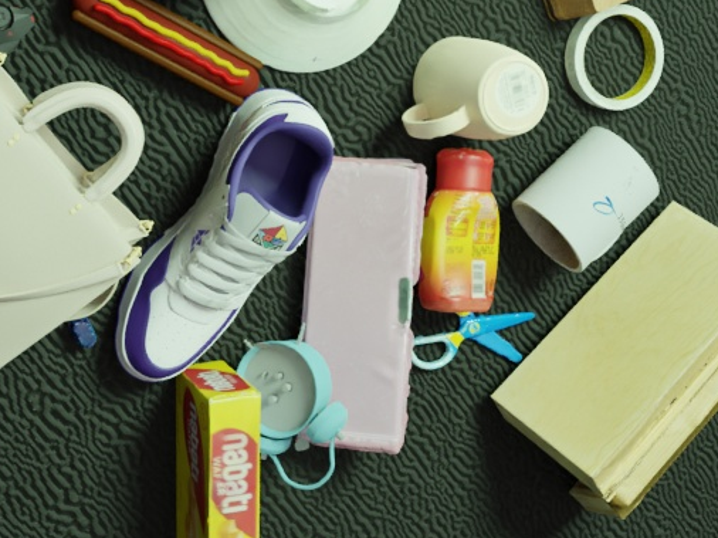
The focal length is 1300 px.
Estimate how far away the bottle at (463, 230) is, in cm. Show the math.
Edges: (467, 147), (453, 313)
True span ~ 13.8 cm
Span in the image = sqrt((467 - 453)**2 + (313 - 147)**2) = 167 px
Depth = focal length * true span / span in the image = 1300 * 13.8 / 167 = 107.4 cm
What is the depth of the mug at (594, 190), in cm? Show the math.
Edges: (537, 246), (636, 151)
True span ~ 12.0 cm
Span in the image = sqrt((636 - 537)**2 + (246 - 151)**2) = 137 px
Depth = focal length * true span / span in the image = 1300 * 12.0 / 137 = 113.9 cm
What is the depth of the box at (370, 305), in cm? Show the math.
Edges: (374, 158), (348, 450)
True span ~ 23.9 cm
Span in the image = sqrt((374 - 348)**2 + (450 - 158)**2) = 293 px
Depth = focal length * true span / span in the image = 1300 * 23.9 / 293 = 106.0 cm
